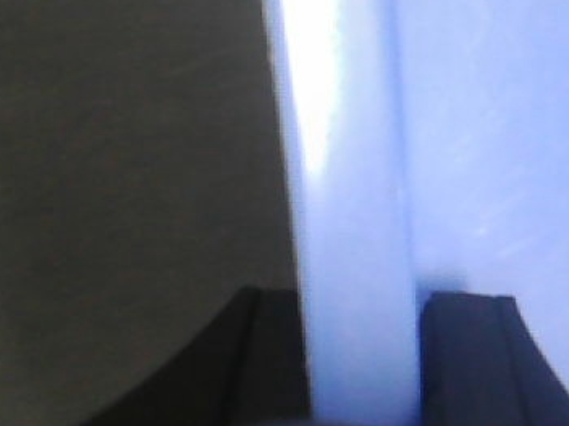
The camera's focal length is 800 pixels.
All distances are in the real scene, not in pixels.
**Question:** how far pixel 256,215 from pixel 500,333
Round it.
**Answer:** 0.26 metres

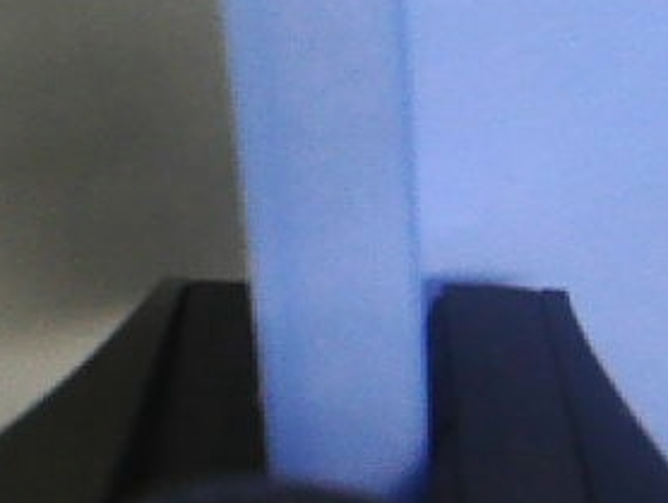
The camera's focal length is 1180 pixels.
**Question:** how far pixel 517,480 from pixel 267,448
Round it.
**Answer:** 0.02 metres

